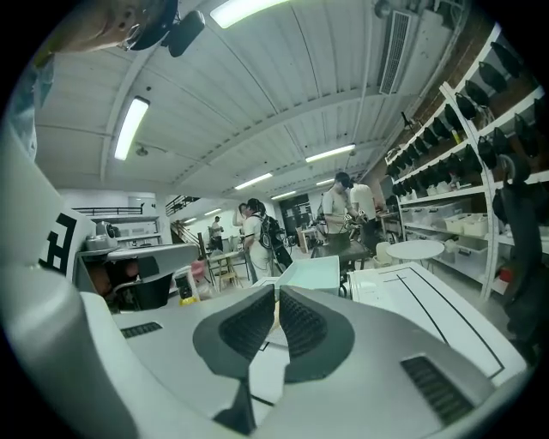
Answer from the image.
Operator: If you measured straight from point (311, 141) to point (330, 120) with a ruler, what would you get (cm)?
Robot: Looks like 81.9 cm.
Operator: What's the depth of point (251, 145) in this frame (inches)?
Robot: I'd estimate 109.2 in.
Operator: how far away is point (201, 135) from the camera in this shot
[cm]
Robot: About 203.3 cm from the camera.
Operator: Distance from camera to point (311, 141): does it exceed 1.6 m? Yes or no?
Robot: Yes.
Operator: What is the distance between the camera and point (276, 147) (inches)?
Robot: Around 121.8 in.
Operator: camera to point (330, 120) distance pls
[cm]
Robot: 227.2 cm from the camera.
